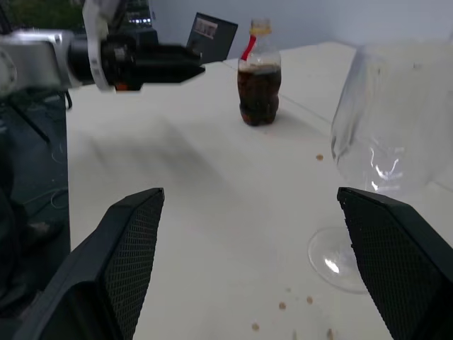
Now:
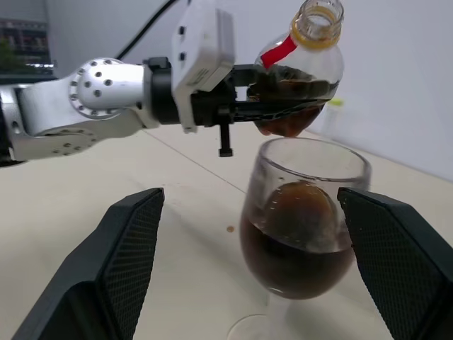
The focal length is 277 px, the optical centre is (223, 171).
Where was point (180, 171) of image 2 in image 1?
hidden
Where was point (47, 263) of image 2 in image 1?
[156, 172]
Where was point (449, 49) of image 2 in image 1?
out of view
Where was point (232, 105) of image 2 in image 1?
moved
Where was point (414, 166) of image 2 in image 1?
out of view
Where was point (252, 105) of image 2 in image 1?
moved
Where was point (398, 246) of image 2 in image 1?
on the gripper
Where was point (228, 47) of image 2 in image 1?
out of view
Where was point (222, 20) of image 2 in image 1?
out of view
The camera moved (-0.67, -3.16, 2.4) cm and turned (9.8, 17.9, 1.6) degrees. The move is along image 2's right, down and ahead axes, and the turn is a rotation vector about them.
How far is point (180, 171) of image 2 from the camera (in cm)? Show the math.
In image 1: hidden, so can't triangulate
Estimated depth ≈ 47.9 cm
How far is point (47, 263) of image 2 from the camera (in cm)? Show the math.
In image 1: (156, 172)
Lens distortion: small
Corrected for the turn = (156, 172) rotated by (-9.8, -17.9, -1.6) degrees = (52, 227)
Parallax in y = 227 - 263 = -36 px
Pixels from centre = 227 - 171 = 56 px
Depth = (focal length × move down - pixels from centre × move ahead) / parallax = (277 × (-3.16) - 56 × 2.4) / (-36) = (-875.32 - 134.4) / (-36) = -1009.72 / (-36) = 28.0 cm
